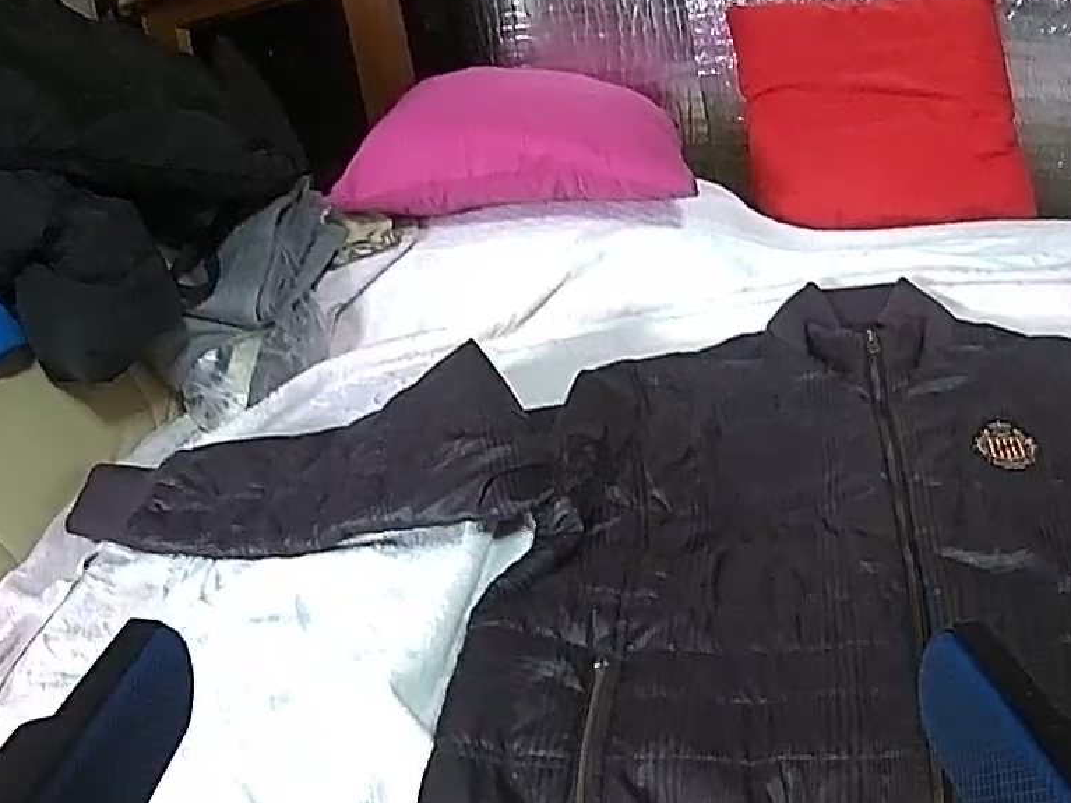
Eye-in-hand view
Q: how far apart the pink pillow at pixel (x=513, y=140) and the white sheet at pixel (x=274, y=651)
Use m. Leave out the unit.
A: 0.612
Q: How much distance separates the camera from the white sheet at pixel (x=274, y=651), in m? Leave out the unit.
A: 0.525
Q: What is the Euclidean distance between the red pillow at pixel (x=883, y=106) and the dark quilted jacket at pixel (x=890, y=609), in m? Leave out the unit.
A: 0.889
Q: how big is the pink pillow at pixel (x=513, y=140) lengthwise
Use m. Leave out the unit.
A: 0.380
Q: The red pillow at pixel (x=883, y=106) or the dark quilted jacket at pixel (x=890, y=609), farther from camera?
A: red pillow
